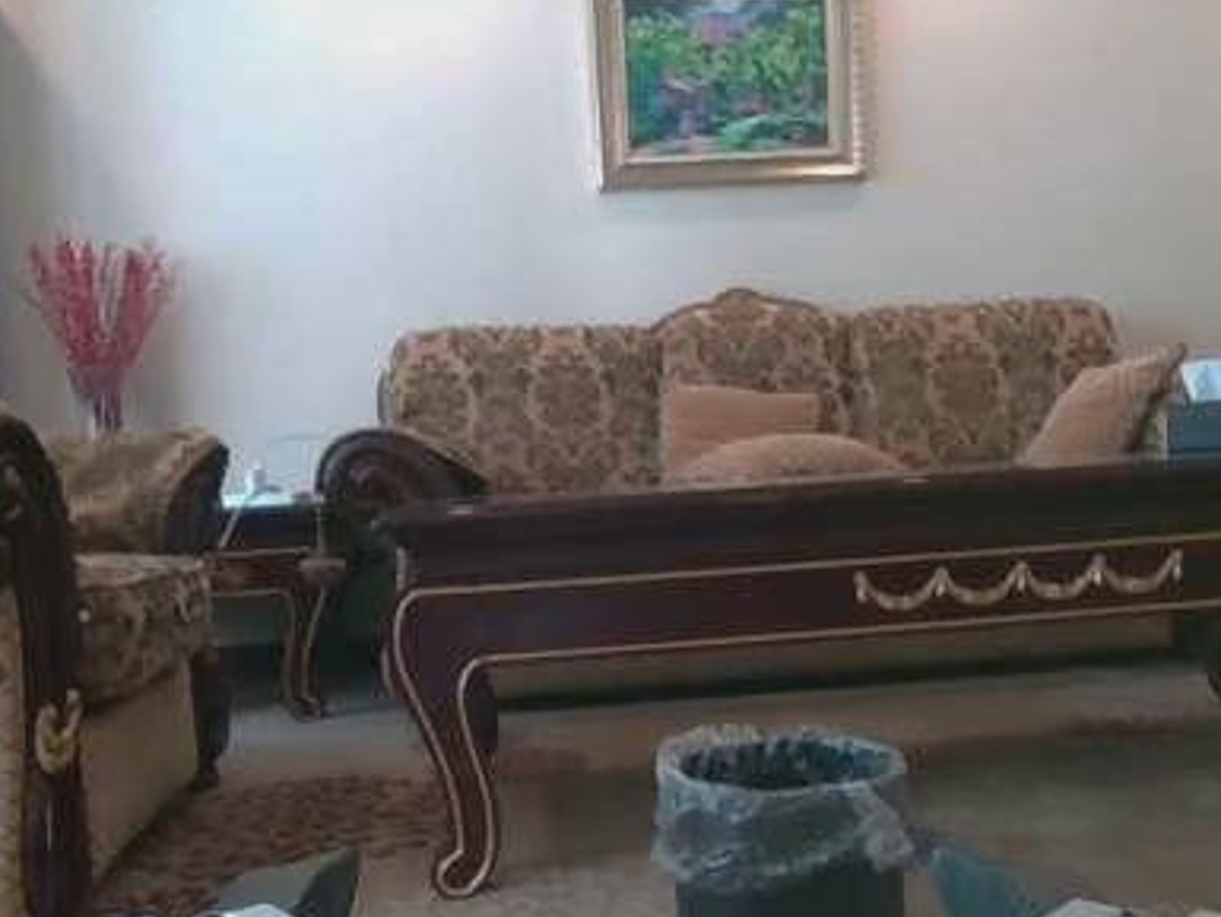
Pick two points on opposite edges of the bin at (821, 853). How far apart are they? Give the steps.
Real span ≈ 23.7 cm
Edges: (654, 853), (914, 853)
Apparent span = 914 − 654 = 260 px
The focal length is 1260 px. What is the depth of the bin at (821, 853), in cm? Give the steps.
Depth = focal length × real span ÷ apparent span = 1260 × 23.7 ÷ 260 = 114.9 cm
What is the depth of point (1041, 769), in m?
2.120
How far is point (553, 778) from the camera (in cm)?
226.3
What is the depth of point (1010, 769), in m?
2.135
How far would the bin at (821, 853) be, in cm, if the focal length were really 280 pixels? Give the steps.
Depth = focal length × real span ÷ apparent span = 280 × 23.7 ÷ 260 = 25.5 cm
